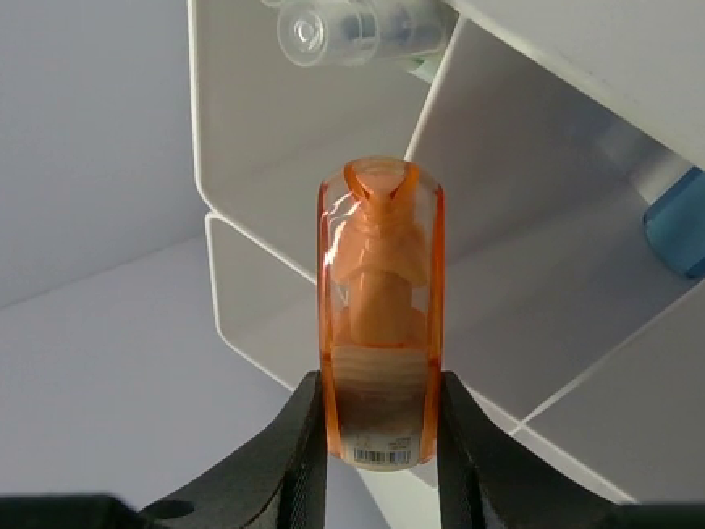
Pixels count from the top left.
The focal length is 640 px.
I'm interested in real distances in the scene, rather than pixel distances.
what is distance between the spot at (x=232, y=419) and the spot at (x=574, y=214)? around 612 mm
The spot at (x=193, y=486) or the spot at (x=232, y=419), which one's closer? the spot at (x=193, y=486)
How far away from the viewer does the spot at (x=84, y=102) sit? around 522 mm
